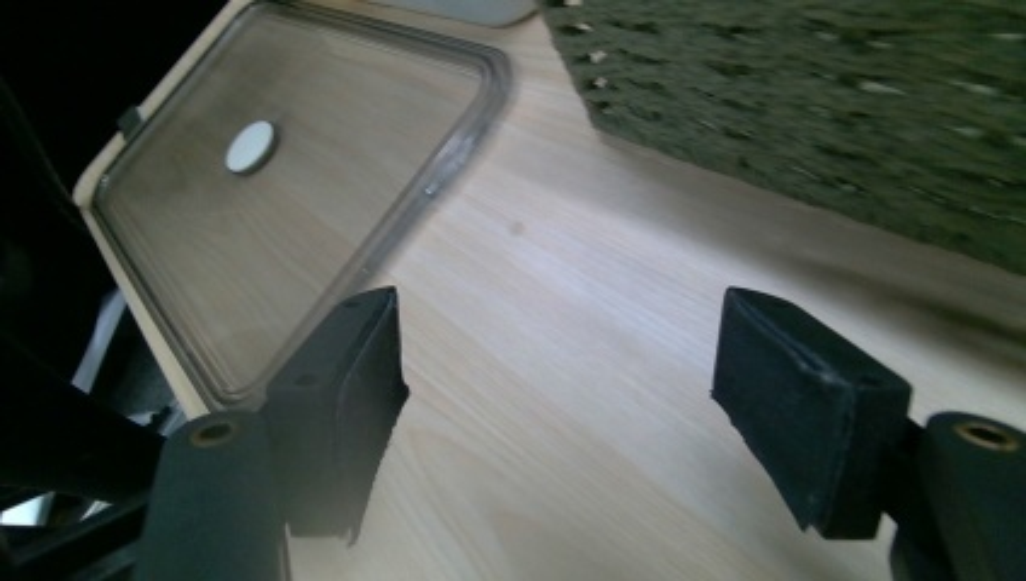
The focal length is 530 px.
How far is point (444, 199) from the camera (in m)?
0.221
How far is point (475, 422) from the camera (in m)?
0.171
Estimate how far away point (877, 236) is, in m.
0.140
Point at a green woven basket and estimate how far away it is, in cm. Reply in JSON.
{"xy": [845, 102], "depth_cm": 11.4}
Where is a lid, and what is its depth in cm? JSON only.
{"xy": [289, 160], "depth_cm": 28.7}
